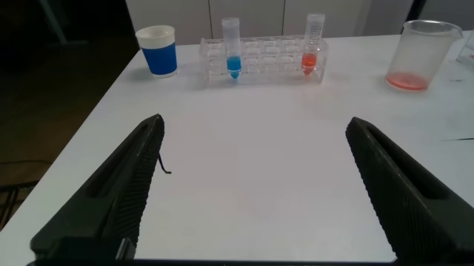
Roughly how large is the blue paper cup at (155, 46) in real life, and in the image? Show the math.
Physical size ≈ 10.7 cm
Edge pixels: (154, 26), (158, 77)
Apparent size = √((158 − 154)² + (77 − 26)²) = 51 px
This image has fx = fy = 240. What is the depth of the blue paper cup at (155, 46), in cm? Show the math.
Depth = focal length × physical size ÷ apparent size = 240 × 10.7 ÷ 51 = 50.4 cm
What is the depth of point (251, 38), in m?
0.490
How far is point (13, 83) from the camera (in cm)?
226.0
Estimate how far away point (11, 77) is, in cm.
234.1
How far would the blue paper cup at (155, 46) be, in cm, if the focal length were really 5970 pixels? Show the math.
Depth = focal length × physical size ÷ apparent size = 5970 × 10.7 ÷ 51 = 1252.5 cm
